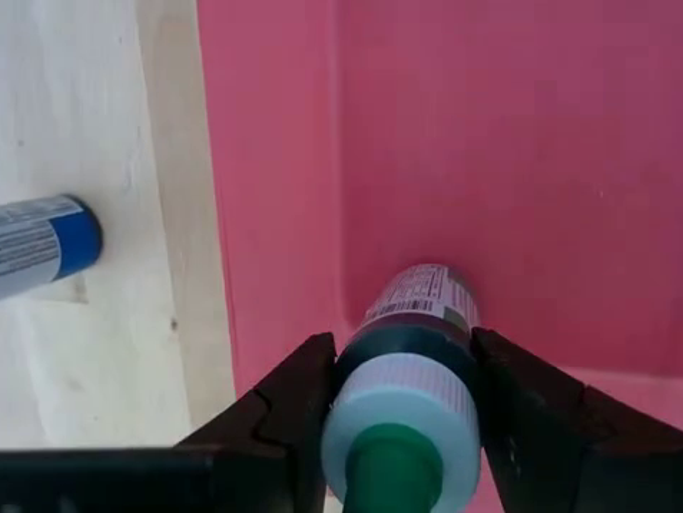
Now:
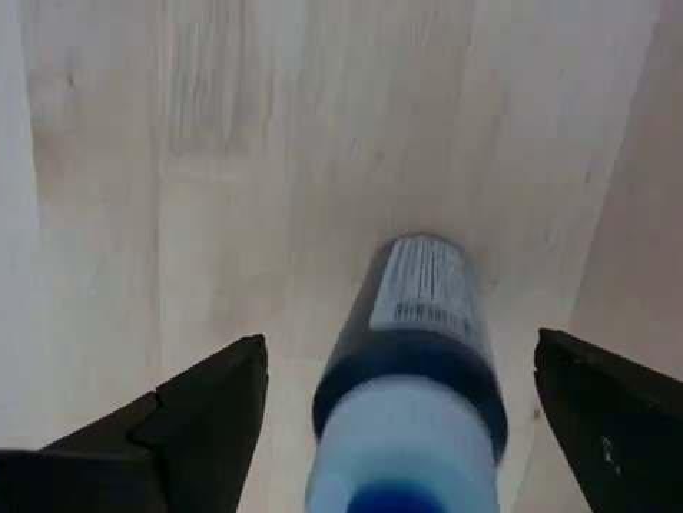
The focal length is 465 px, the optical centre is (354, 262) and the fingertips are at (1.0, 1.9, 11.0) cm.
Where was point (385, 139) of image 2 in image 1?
[21, 129]
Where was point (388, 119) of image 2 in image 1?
[17, 114]
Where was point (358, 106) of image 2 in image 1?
out of view
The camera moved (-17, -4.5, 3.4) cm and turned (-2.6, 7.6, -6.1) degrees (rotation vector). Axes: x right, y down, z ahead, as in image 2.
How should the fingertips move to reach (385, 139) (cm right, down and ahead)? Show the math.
Match in image 1: (21, 129)
Lens distortion: small
With the camera's turn undone = (21, 129) rotated by (2.6, -7.6, 6.1) degrees = (-69, 46)
Disparity in x = -69 - 385 = -454 px
Pixels from centre = -69 - 354 = -423 px
Depth = (focal length * move right - pixels from centre * move ahead) / disparity = (465 * (-17) - (-423) * 3.4) / (-454) = (-7905 - (-1438.2)) / (-454) = -6466.8 / (-454) = 14.2 cm
Right of the camera = (x - centre x) * depth / focal length = (385 - 354) * 14.2 / 465 = 0.9 cm
Down from the camera = (y - centre y) * depth / focal length = (139 - 262) * 14.2 / 465 = -3.8 cm
From the fingertips = (right, down, depth) - fingertips = (0.9, -3.8, 14.2) - (1.0, 1.9, 11.0) = (-0.1, -5.7, 3.2) cm
Would closing now pinch that exact spot? no
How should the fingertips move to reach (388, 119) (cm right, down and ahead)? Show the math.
Match in image 1: (17, 114)
Lens distortion: small
With the camera's turn undone = (17, 114) rotated by (2.6, -7.6, 6.1) degrees = (-73, 28)
Disparity in x = -73 - 388 = -461 px
Pixels from centre = -73 - 354 = -427 px
Depth = (focal length * move right - pixels from centre * move ahead) / disparity = (465 * (-17) - (-427) * 3.4) / (-461) = (-7905 - (-1451.8)) / (-461) = -6453.2 / (-461) = 14.0 cm
Right of the camera = (x - centre x) * depth / focal length = (388 - 354) * 14.0 / 465 = 1.0 cm
Down from the camera = (y - centre y) * depth / focal length = (119 - 262) * 14.0 / 465 = -4.3 cm
From the fingertips = (right, down, depth) - fingertips = (1.0, -4.3, 14.0) - (1.0, 1.9, 11.0) = (0.0, -6.2, 3.0) cm
Would closing now pinch that exact spot? no
